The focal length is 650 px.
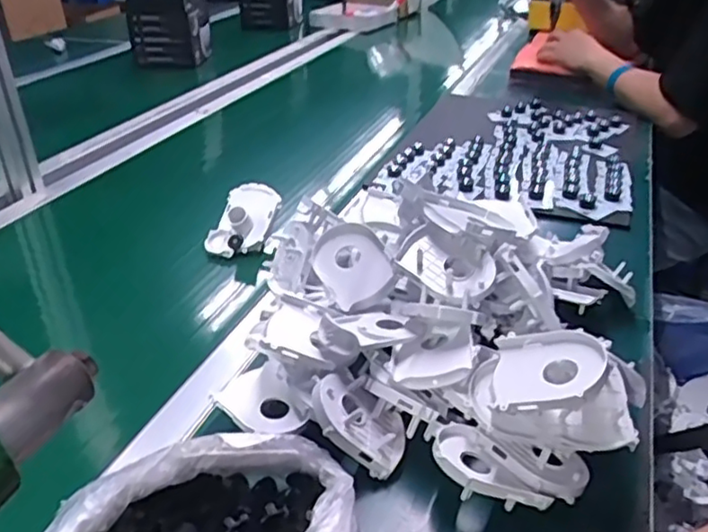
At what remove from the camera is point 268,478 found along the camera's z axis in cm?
47.9

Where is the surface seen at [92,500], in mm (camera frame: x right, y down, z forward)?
(-161, 144, 398)

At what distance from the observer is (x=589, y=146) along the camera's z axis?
1.00 meters

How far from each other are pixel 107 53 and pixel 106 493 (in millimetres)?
1358

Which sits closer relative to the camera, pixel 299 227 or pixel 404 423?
pixel 404 423

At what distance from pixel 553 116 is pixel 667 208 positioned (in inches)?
11.21

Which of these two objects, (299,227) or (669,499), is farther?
(669,499)

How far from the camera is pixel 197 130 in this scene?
149.8 centimetres

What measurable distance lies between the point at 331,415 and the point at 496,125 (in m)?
0.78

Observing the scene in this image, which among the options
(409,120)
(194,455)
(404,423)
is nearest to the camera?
(194,455)

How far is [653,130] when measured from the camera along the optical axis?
43.17 inches

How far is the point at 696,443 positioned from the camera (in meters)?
0.77

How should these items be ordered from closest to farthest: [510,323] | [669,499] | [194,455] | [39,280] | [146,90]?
1. [194,455]
2. [510,323]
3. [669,499]
4. [39,280]
5. [146,90]

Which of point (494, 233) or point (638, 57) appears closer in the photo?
point (494, 233)

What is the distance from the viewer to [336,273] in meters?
0.58

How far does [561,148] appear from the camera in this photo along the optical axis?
3.298ft

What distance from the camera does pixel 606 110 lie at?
112.3cm

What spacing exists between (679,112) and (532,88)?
27.6 centimetres

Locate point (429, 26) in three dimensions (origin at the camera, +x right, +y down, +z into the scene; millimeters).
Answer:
(218, -696, 1887)

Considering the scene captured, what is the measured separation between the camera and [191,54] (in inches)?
57.35

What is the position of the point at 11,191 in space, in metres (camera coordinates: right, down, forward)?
(-0.476, -0.103, 0.902)

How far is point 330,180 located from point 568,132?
1.683 feet

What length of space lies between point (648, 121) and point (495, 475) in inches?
33.04
